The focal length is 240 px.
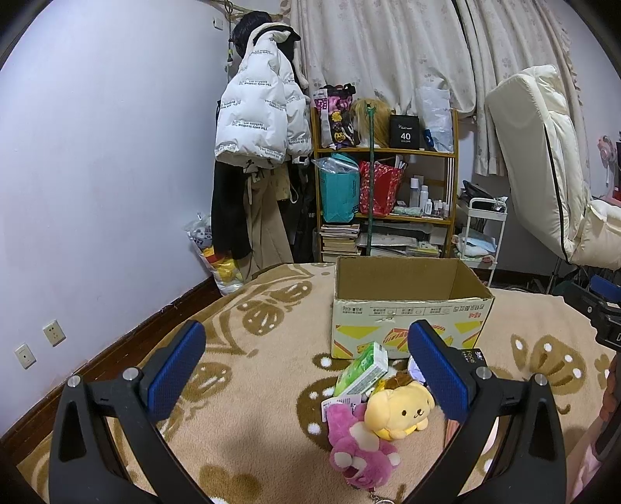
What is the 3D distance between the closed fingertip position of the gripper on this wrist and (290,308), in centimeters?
37.0

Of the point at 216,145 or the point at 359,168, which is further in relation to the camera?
the point at 359,168

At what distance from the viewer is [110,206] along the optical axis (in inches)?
29.39

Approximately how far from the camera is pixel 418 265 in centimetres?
41.3

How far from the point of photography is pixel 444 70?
80.3cm

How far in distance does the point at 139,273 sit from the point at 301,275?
822 millimetres

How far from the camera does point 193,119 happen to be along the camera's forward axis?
3.429ft

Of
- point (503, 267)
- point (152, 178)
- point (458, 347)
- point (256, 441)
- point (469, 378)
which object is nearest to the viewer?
point (469, 378)

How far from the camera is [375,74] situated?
101.3cm

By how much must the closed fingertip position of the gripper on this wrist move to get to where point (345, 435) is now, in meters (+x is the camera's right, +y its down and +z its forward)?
(0.041, 0.159, 0.066)

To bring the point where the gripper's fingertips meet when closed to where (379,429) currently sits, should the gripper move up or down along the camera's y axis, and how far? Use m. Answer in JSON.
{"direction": "down", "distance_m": 0.145}

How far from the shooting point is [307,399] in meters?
0.281

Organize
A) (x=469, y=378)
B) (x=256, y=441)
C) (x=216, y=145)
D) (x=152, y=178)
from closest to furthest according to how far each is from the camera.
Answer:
(x=469, y=378)
(x=256, y=441)
(x=216, y=145)
(x=152, y=178)

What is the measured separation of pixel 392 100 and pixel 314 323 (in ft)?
3.935

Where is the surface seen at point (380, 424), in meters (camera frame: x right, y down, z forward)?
(0.074, 0.174, 0.188)

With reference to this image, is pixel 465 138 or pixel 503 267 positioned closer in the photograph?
pixel 465 138

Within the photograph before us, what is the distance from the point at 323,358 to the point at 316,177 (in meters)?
0.942

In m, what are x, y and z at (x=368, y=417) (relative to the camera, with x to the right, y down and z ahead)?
(0.063, 0.169, 0.196)

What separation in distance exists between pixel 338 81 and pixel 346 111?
0.290m

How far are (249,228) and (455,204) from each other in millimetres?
1014

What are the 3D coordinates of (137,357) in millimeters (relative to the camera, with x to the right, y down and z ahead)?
(-830, 510, 869)

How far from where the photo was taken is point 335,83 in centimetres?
108.8

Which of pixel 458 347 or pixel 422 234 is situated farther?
pixel 422 234

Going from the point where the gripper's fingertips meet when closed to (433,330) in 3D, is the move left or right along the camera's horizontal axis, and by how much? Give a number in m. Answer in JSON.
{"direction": "right", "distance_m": 0.057}

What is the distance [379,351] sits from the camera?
271 mm

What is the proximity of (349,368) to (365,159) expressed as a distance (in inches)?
40.18

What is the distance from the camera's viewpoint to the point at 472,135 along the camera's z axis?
39.23 inches
